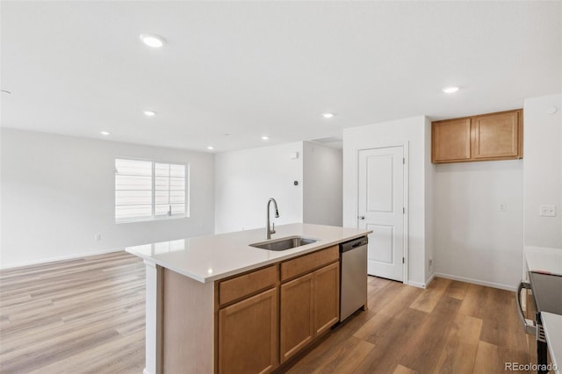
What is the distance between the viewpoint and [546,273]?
5.41 ft

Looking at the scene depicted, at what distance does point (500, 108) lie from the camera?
127 inches

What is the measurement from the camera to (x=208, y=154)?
738 centimetres

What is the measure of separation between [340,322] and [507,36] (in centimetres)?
262

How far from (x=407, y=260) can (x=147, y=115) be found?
13.5 ft

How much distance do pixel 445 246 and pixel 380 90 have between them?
2.69 meters

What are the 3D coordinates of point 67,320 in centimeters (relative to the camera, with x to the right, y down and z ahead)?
(-218, 136, 273)

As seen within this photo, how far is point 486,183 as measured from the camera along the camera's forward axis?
3682 millimetres

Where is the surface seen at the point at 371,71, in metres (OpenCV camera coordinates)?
(0.77, -0.99, 2.29)

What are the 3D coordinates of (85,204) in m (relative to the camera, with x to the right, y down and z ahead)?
(-3.87, 0.36, 5.30)

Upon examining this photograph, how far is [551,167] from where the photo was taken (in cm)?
280

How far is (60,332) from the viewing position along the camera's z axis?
250cm

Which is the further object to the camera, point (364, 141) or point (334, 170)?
point (334, 170)

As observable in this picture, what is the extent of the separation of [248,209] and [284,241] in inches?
161

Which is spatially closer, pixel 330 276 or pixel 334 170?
pixel 330 276

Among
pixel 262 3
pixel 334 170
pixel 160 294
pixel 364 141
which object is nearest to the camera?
pixel 262 3

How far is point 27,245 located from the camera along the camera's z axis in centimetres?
468

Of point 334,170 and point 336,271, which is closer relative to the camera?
point 336,271

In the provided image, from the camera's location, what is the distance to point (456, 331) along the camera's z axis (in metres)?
2.51

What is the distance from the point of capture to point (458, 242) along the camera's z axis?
12.8 ft

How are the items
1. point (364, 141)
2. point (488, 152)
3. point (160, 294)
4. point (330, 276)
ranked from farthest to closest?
point (364, 141) > point (488, 152) > point (330, 276) > point (160, 294)

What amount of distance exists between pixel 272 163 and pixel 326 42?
4.29m

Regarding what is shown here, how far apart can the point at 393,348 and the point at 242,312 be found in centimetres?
146
